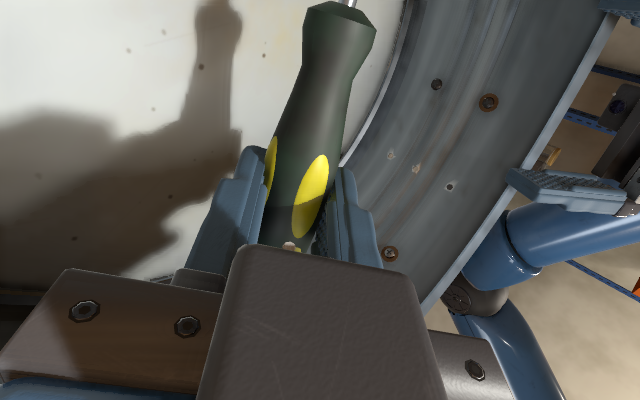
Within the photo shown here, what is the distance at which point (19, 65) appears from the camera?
13.3 centimetres

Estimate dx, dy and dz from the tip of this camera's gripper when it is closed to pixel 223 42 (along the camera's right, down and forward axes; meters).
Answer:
(-0.040, -0.077, 0.028)

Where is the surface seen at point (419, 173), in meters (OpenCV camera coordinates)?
(0.083, -0.022, 0.283)

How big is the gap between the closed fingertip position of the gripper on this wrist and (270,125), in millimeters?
95

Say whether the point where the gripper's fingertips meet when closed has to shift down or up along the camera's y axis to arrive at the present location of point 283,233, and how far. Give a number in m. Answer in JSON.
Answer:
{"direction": "down", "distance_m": 0.022}

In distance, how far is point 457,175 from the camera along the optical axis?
26.5cm

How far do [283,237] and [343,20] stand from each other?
0.083m

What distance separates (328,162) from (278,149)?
0.020 metres

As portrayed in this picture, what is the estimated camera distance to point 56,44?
5.43 inches

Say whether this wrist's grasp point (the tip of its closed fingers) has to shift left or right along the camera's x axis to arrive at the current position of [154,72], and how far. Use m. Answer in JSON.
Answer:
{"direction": "left", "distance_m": 0.070}

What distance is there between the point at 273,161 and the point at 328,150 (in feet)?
0.071

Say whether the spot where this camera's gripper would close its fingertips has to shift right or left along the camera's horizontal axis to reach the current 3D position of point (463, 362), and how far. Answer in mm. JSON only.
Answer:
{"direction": "right", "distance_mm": 44}

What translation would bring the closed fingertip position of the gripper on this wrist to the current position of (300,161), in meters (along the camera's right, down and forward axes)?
(0.005, -0.006, -0.031)

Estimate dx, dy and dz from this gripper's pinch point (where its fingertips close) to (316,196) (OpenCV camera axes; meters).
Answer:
(0.011, 0.007, -0.023)

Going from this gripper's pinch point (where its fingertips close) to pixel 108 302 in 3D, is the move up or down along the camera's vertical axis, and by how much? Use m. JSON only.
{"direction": "down", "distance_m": 0.027}

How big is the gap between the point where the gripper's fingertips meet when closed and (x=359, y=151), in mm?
169

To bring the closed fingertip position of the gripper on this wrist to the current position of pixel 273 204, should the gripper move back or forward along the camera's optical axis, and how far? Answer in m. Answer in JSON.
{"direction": "back", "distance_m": 0.022}

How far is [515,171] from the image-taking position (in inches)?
8.72

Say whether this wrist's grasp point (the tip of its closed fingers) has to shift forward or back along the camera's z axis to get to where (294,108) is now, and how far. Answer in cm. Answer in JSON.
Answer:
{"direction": "back", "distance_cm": 3.4}

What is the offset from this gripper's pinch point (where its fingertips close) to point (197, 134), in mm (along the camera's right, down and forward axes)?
(-61, -31, 45)
